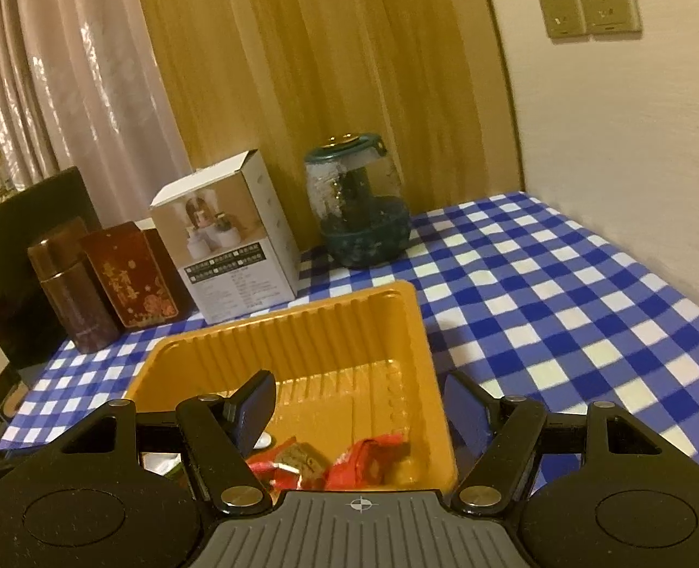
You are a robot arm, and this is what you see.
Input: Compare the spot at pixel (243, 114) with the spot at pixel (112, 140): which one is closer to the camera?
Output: spot at pixel (243, 114)
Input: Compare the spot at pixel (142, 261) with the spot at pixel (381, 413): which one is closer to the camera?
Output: spot at pixel (381, 413)
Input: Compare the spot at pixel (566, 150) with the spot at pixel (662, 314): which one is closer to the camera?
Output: spot at pixel (662, 314)
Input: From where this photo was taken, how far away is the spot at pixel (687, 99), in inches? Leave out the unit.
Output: 9.1
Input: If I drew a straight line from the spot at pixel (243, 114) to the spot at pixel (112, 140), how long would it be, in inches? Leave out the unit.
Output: 43.2
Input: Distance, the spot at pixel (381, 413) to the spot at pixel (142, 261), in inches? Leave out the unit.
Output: 15.7
